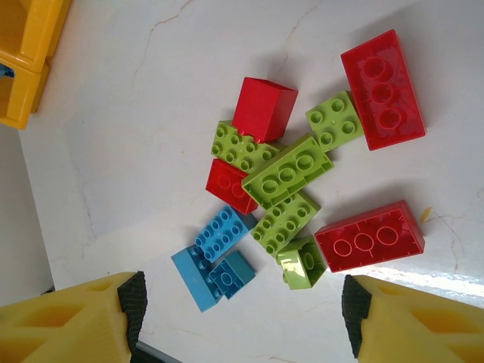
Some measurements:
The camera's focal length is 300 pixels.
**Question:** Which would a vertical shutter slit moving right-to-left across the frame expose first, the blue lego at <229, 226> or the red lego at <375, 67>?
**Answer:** the red lego

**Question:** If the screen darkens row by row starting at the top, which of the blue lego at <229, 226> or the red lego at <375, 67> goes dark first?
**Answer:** the red lego

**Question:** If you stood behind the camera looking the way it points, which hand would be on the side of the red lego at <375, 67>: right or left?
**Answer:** right

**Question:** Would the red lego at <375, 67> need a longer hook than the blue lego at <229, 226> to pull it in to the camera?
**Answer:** no

